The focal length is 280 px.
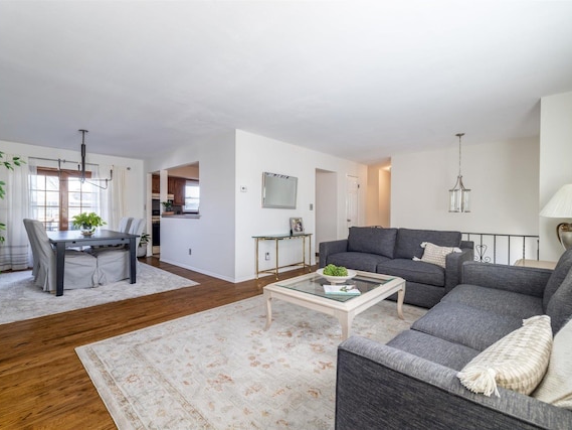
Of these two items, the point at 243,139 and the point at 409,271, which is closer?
the point at 409,271

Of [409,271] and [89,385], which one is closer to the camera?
[89,385]

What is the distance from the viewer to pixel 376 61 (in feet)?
7.77

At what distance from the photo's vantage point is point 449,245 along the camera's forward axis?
3.69 m

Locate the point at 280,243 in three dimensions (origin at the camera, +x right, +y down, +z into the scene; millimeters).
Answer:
(-99, 508, 5122)

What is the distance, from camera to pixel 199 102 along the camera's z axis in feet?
10.3

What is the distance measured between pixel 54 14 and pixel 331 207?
5.57m

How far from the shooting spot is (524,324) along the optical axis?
1139 millimetres

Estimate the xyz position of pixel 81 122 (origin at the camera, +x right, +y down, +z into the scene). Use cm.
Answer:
(-283, -128, 381)

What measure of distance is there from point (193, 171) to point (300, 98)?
5.46m

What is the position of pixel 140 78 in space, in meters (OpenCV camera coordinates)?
(-1.35, -1.27, 2.57)

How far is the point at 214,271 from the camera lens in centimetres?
466

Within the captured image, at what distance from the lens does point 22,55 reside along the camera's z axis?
217cm

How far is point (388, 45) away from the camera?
84.3 inches

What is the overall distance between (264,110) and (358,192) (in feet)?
14.2

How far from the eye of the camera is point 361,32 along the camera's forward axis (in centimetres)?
199

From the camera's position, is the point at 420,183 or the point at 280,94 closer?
the point at 280,94

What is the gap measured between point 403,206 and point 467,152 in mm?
1507

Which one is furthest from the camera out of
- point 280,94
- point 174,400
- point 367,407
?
point 280,94

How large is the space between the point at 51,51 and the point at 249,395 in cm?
287

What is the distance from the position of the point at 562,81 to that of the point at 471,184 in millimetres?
2793

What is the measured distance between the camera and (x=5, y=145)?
482 cm

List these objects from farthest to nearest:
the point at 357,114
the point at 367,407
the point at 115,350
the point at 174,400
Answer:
the point at 357,114 > the point at 115,350 > the point at 174,400 > the point at 367,407
